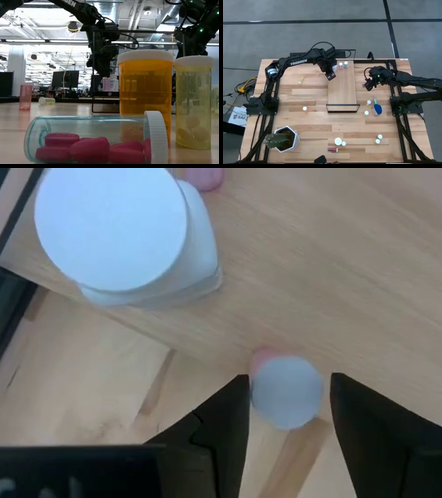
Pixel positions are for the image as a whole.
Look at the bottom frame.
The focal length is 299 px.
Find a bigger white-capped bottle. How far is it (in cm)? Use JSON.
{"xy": [120, 235], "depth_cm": 7.6}
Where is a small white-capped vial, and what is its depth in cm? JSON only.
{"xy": [286, 393], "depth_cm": 10.6}
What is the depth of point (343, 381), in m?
0.096
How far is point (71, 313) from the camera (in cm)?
19.7
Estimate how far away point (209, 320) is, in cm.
16.2
